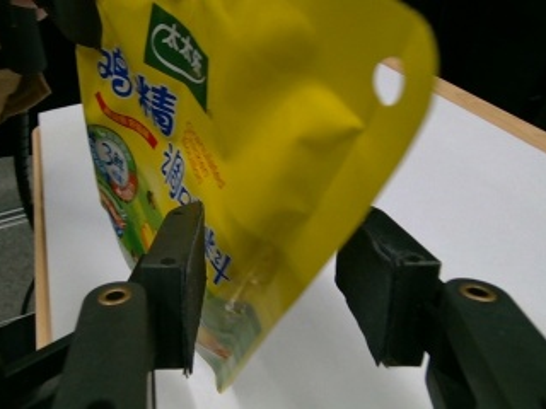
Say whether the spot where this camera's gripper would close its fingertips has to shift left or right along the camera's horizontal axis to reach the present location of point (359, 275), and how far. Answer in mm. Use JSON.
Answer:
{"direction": "right", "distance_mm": 21}

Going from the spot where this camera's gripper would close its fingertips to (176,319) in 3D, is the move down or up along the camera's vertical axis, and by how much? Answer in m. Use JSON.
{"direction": "down", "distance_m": 0.017}

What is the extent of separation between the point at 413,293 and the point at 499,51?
66.41 inches

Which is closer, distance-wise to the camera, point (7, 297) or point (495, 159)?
point (495, 159)

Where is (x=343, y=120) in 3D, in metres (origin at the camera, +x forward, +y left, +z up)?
(0.083, -0.015, 0.019)

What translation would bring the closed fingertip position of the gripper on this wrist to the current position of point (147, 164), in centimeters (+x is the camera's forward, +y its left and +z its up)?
(4.0, 5.2, 2.3)

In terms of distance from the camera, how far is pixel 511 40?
55.16 inches

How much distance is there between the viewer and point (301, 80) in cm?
8.7

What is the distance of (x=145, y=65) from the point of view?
0.123m

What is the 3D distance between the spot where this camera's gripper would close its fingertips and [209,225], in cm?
2.1

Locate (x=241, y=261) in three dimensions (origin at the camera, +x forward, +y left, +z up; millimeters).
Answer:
(116, 10, -18)

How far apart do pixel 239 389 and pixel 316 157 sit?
194mm

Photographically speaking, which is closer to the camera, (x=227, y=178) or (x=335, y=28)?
(x=335, y=28)

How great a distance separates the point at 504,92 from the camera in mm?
1504

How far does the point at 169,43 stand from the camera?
112 mm

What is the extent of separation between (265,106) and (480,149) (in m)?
0.406

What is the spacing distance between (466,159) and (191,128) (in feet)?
1.230

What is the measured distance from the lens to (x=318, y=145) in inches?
3.43

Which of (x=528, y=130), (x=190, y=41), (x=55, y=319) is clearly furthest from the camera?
(x=528, y=130)

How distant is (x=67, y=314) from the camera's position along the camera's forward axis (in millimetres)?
262

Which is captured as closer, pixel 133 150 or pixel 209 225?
pixel 209 225

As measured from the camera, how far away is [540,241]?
0.332m

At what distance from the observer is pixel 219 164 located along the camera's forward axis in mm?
115

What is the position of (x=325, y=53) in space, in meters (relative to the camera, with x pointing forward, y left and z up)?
(0.081, -0.011, 0.033)

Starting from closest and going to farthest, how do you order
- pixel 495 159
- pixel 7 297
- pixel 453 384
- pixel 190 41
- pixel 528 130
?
pixel 453 384, pixel 190 41, pixel 495 159, pixel 528 130, pixel 7 297

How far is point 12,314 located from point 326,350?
109.8cm

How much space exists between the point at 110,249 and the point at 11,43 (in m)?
0.169
